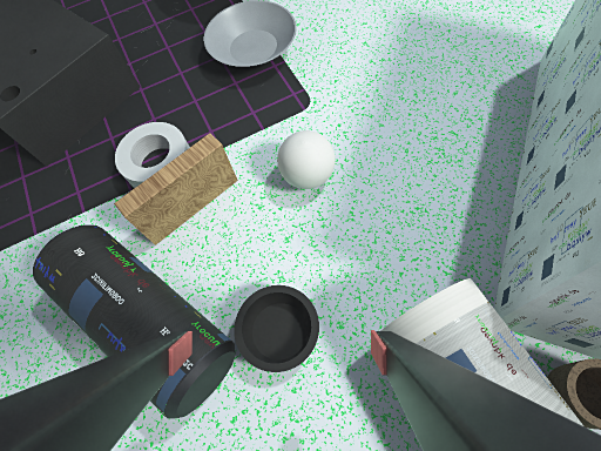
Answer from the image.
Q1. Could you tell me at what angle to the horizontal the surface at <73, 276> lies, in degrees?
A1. 9

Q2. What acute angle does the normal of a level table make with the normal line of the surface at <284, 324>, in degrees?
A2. 0

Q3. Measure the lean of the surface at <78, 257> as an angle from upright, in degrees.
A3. 78

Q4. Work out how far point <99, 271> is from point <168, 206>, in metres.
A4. 0.06

